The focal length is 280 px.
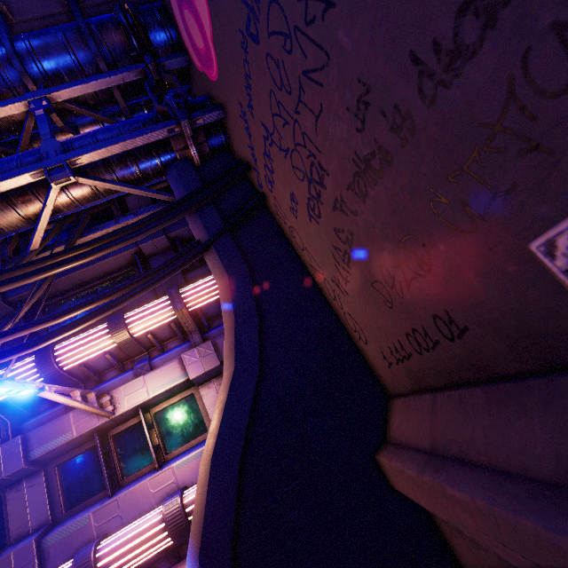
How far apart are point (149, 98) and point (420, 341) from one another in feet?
31.8

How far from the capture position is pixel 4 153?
7641 millimetres

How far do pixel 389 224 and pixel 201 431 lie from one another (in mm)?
7585

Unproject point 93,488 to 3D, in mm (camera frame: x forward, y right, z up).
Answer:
(7219, -4839, -5200)

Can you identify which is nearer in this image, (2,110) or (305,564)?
(305,564)

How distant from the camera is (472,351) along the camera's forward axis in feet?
7.97

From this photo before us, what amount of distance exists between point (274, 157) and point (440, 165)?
3168 mm

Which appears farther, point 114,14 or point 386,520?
point 114,14

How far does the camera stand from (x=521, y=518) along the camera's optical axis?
167cm

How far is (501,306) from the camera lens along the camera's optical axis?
6.48 ft

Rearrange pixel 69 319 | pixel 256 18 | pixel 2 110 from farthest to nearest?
pixel 69 319 → pixel 2 110 → pixel 256 18

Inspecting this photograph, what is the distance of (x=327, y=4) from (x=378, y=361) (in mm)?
4173

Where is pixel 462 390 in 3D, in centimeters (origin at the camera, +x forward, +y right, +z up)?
(273, 172, -102)

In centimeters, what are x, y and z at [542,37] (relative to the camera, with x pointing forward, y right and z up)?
(121, 110, 105)

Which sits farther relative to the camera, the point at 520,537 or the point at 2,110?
the point at 2,110

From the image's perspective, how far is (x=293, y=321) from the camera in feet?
16.8

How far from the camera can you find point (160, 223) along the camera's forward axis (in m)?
5.38

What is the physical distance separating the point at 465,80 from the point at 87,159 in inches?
246

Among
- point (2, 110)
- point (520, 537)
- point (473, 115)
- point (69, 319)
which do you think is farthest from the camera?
point (69, 319)

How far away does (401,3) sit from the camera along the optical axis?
1.69 meters

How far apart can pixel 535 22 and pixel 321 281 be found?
13.5ft

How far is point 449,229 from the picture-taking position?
82.3 inches

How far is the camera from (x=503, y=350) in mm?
2127
